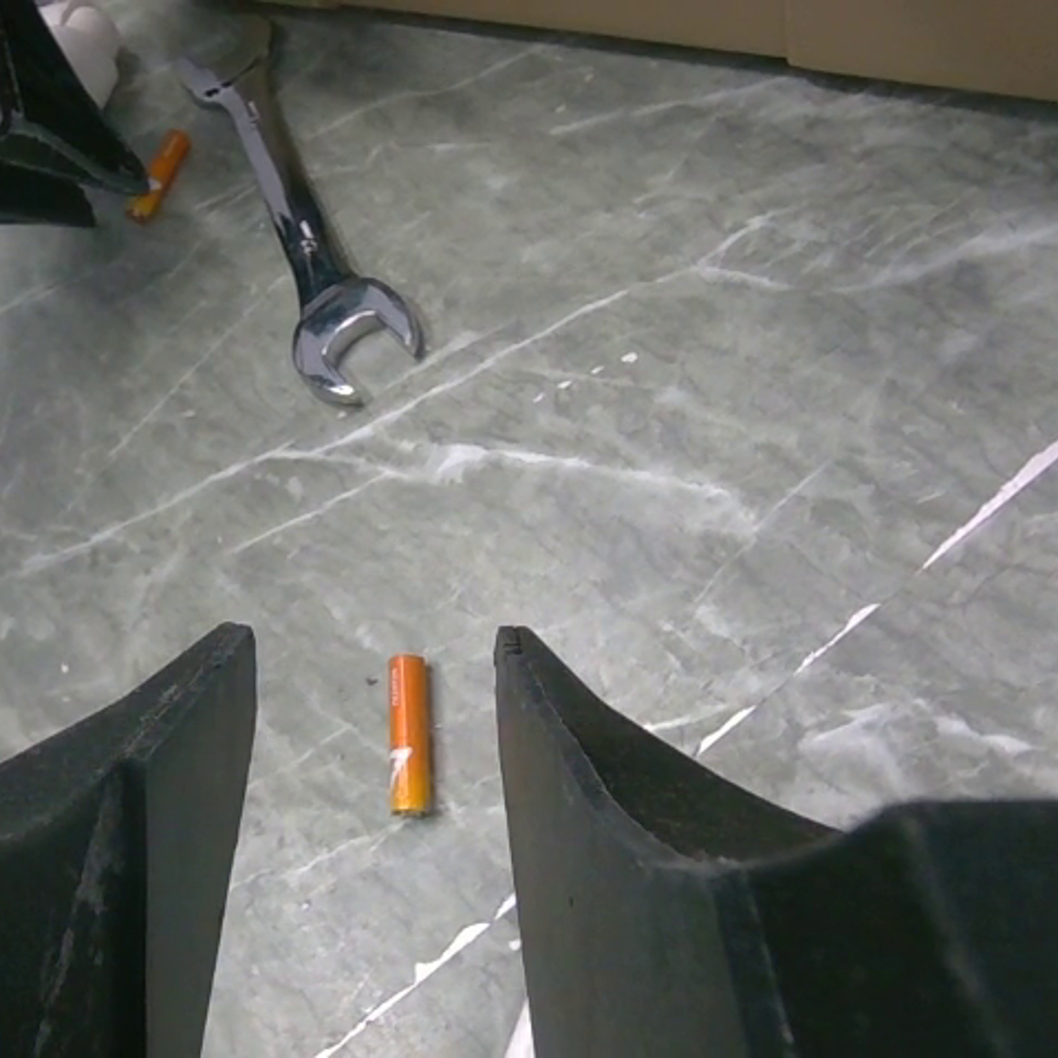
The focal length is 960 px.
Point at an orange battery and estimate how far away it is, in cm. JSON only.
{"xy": [413, 783], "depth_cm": 25.2}
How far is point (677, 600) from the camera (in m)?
0.254
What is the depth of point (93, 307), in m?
0.392
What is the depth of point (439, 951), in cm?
24.0
